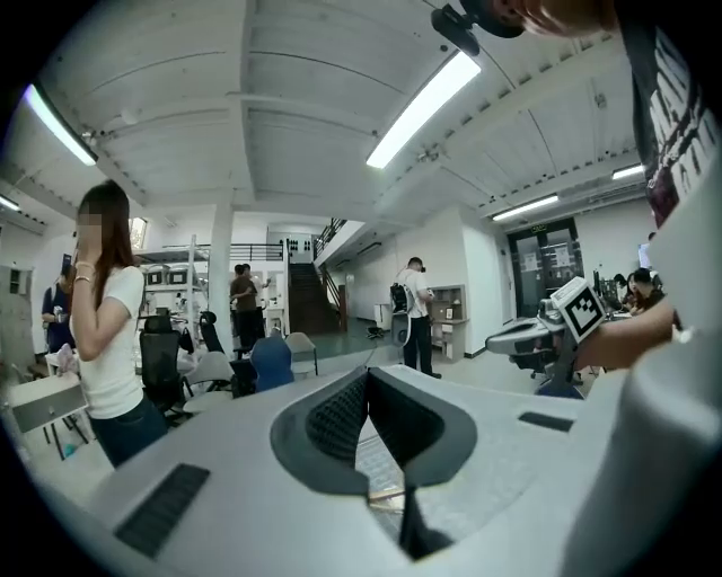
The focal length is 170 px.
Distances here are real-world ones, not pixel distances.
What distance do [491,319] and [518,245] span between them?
2458mm

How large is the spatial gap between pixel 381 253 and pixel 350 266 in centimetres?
163.9

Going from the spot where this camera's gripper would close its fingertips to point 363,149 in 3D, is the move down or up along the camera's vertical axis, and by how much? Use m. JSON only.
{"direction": "up", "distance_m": 1.572}

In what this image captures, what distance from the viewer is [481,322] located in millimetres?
2680

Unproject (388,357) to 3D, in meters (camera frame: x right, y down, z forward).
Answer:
(0.434, 1.240, 2.801)

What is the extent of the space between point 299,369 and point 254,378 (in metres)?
0.521

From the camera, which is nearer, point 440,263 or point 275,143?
point 275,143

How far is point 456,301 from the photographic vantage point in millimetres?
2711

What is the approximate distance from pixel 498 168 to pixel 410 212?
1729mm

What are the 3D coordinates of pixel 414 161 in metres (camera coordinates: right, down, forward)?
(0.628, -1.542, 1.778)

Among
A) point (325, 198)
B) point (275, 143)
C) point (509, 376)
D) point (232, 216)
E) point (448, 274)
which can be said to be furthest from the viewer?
point (448, 274)

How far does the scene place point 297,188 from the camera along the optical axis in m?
2.193

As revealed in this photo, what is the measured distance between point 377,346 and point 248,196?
10.531 feet

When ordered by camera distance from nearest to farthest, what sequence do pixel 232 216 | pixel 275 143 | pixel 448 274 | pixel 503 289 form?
pixel 275 143, pixel 232 216, pixel 448 274, pixel 503 289

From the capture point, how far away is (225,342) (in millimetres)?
1808

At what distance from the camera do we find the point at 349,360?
8.438ft

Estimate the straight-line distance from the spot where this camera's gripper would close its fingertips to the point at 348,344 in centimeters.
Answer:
327.6

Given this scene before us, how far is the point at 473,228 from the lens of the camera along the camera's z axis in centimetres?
278.1

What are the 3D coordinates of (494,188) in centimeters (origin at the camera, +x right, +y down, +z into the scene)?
(214.7, -160.6, 215.4)

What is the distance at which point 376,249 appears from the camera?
188.81 inches

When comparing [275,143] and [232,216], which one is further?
[232,216]

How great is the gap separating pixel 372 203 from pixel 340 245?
164.6cm

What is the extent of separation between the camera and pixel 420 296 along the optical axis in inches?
77.41

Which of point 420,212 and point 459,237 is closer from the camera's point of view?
point 459,237

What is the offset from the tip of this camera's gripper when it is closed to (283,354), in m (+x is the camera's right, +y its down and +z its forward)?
(-0.859, 0.675, 1.540)

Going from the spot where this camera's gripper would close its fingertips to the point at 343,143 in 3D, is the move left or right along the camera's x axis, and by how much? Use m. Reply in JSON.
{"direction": "left", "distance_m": 0.220}

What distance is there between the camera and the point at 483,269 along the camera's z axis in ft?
9.268
